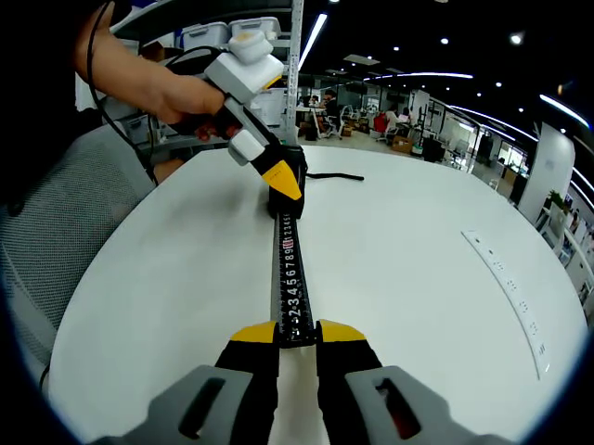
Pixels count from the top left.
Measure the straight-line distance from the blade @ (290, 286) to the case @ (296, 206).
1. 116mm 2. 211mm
1
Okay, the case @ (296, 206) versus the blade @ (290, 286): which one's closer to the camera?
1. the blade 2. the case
1
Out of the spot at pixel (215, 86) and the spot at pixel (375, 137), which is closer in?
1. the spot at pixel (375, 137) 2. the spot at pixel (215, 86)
2
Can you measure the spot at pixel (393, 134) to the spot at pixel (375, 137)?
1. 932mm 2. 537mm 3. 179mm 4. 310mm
2
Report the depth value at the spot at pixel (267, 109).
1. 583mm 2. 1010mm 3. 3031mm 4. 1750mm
2
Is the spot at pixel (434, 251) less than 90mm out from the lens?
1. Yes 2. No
2
